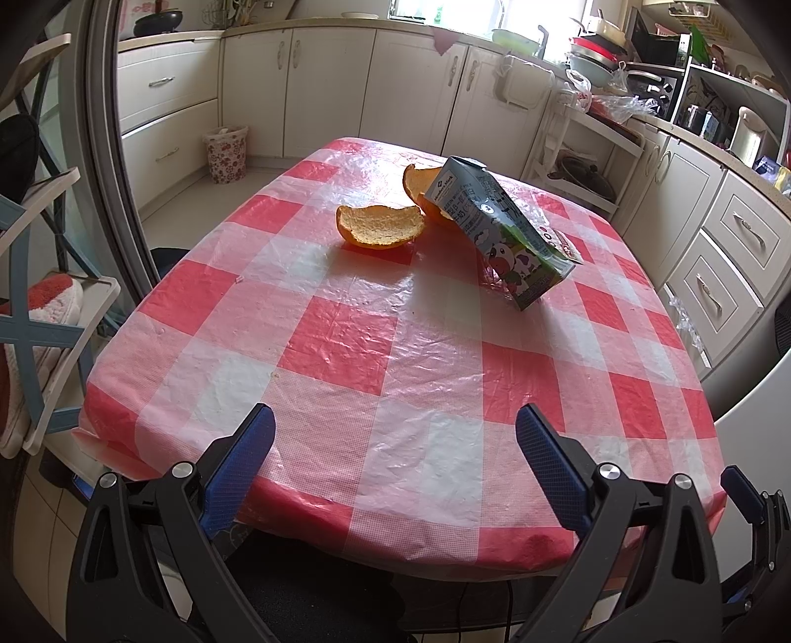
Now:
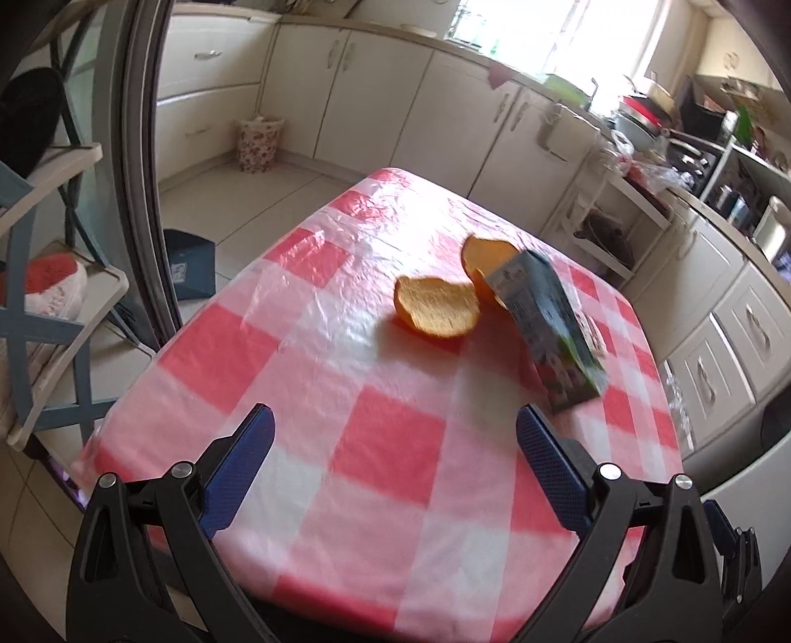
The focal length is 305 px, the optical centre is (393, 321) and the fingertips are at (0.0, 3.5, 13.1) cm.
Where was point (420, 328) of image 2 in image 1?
[363, 243]
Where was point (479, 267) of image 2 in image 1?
[422, 191]
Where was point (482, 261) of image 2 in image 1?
[423, 185]
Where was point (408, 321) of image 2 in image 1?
[352, 240]
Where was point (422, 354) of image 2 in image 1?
[371, 268]
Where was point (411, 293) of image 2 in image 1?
[356, 221]
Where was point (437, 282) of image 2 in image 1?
[381, 209]
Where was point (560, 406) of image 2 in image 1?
[525, 299]
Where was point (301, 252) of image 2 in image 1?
[257, 212]
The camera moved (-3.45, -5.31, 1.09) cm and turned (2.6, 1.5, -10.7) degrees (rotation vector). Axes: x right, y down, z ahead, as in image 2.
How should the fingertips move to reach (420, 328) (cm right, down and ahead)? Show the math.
In image 1: (363, 243)
Lens distortion: small
Corrected for the turn = (363, 243) rotated by (-2.6, -1.5, 10.7) degrees = (369, 252)
Parallax in y = 252 − 328 = -76 px
Pixels from centre = 252 − 321 = -69 px
Depth = (focal length × move down − pixels from centre × move ahead) / parallax = (305 × (-5.31) − (-69) × 1.09) / (-76) = (-1619.55 − (-75.21)) / (-76) = -1544.34 / (-76) = 20.3 cm
Right of the camera = (x − centre x) × depth / focal length = (420 − 393) × 20.3 / 305 = 1.8 cm
Down from the camera = (y − centre y) × depth / focal length = (328 − 321) × 20.3 / 305 = 0.5 cm
Offset = (right, down, depth) − fingertips = (1.8, 0.5, 20.3) − (0.0, 3.5, 13.1) = (1.8, -3.0, 7.2) cm
Would the fingertips close on that exact spot? no
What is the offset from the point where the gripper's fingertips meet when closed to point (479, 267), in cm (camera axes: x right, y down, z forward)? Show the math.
In image 1: (422, 191)
Lens distortion: too large to triangulate
Estimated depth ≈ 26.0 cm
Right of the camera ≈ 7.7 cm
Down from the camera ≈ -4.8 cm
Offset = (right, down, depth) − fingertips = (7.7, -4.8, 26.0) − (0.0, 3.5, 13.1) = (7.7, -8.3, 12.9) cm
Would the fingertips close on that exact spot? no
